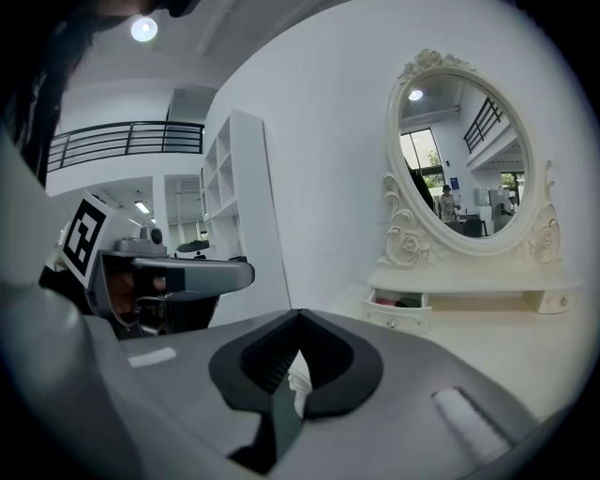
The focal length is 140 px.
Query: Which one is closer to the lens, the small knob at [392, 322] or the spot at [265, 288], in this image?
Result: I'd say the small knob at [392, 322].
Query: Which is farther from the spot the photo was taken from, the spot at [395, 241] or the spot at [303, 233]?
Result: The more distant is the spot at [303, 233].
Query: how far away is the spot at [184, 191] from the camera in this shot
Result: Around 290.9 cm.
